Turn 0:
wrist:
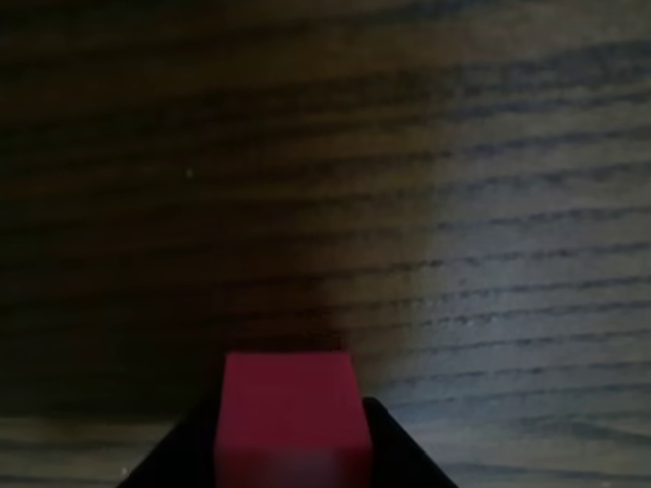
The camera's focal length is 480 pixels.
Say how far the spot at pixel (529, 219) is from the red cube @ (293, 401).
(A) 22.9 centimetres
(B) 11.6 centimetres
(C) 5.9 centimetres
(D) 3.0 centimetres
(C) 5.9 centimetres
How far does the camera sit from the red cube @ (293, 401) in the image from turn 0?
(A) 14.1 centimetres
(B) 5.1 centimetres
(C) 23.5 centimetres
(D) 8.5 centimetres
(D) 8.5 centimetres
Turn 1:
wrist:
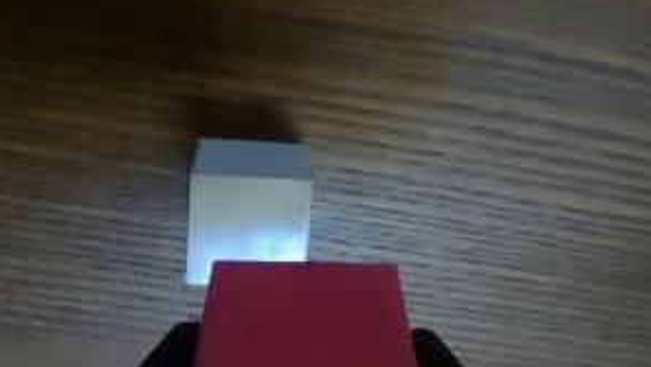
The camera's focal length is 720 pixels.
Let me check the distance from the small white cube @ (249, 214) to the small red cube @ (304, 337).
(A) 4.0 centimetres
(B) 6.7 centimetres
(B) 6.7 centimetres
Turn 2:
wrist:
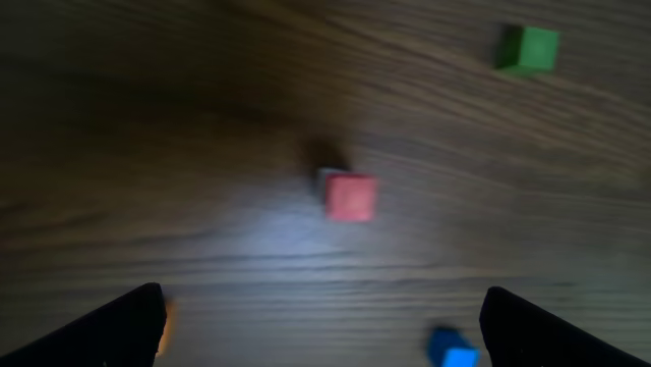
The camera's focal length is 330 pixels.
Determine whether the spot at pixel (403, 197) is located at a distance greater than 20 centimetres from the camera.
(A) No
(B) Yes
(B) Yes
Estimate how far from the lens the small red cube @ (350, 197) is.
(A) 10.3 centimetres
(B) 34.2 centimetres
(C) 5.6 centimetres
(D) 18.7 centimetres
(D) 18.7 centimetres
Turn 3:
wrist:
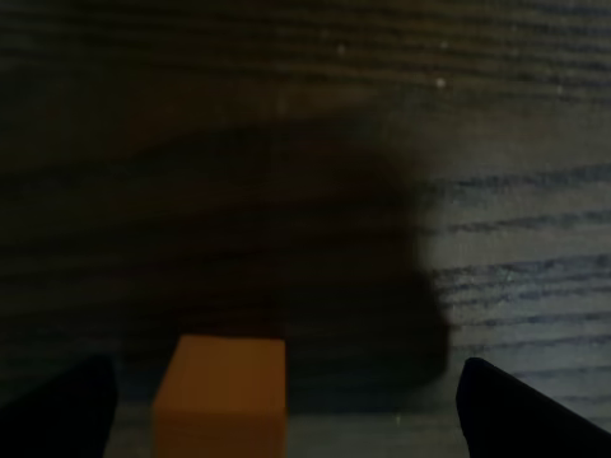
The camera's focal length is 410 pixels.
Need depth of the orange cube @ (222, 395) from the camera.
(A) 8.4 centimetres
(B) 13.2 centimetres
(A) 8.4 centimetres
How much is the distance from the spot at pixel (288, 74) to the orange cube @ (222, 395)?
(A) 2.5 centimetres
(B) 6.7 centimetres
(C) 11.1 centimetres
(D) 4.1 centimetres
(B) 6.7 centimetres
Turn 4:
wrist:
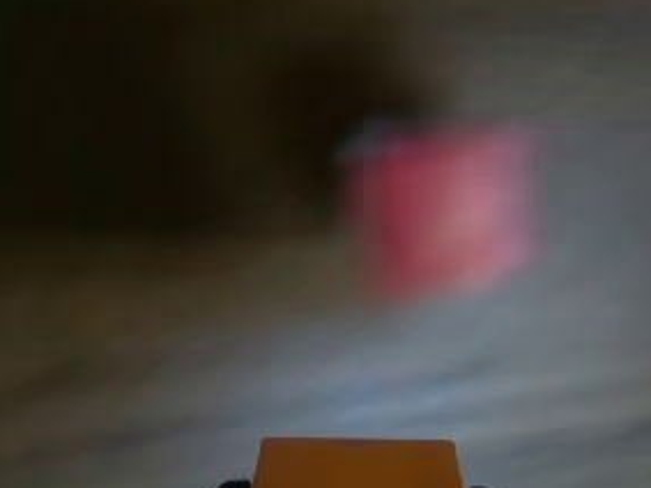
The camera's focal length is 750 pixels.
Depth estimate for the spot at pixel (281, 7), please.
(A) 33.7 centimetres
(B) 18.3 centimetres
(B) 18.3 centimetres
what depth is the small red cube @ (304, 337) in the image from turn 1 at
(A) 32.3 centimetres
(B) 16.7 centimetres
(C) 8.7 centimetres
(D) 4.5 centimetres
(C) 8.7 centimetres
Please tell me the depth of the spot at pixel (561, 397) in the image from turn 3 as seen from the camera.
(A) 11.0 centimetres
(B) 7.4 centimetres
(A) 11.0 centimetres
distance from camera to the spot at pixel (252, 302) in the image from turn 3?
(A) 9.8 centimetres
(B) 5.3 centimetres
(A) 9.8 centimetres
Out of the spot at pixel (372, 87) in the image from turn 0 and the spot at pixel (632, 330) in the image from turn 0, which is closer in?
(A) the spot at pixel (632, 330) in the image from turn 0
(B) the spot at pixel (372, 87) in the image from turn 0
(B) the spot at pixel (372, 87) in the image from turn 0
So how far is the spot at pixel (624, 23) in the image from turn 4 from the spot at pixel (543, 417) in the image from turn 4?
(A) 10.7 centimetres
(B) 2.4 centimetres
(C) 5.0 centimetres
(A) 10.7 centimetres
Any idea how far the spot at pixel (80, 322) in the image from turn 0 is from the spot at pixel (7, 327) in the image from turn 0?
1.5 centimetres
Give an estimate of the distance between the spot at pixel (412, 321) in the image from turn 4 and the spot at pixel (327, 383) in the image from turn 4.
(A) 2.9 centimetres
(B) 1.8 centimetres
(A) 2.9 centimetres
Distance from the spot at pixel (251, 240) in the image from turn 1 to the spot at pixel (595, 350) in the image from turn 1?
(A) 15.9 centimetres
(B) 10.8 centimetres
(B) 10.8 centimetres
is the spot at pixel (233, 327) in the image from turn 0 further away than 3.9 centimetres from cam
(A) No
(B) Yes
(B) Yes
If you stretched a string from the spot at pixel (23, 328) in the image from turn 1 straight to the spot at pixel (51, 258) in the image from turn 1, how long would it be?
2.1 centimetres
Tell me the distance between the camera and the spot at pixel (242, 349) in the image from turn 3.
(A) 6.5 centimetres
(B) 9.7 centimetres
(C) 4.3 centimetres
(B) 9.7 centimetres
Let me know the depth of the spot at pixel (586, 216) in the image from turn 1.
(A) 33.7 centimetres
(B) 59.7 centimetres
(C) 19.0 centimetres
(C) 19.0 centimetres
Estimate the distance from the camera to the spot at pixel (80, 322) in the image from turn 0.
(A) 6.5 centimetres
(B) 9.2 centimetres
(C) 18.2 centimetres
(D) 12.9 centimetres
(B) 9.2 centimetres
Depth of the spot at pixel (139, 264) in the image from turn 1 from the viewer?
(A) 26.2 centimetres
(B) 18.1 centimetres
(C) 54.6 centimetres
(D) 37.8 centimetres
(B) 18.1 centimetres
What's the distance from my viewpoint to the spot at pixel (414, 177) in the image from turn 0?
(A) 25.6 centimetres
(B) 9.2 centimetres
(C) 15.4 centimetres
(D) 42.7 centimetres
(B) 9.2 centimetres
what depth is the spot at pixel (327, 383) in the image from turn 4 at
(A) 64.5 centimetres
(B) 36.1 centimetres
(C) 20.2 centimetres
(C) 20.2 centimetres
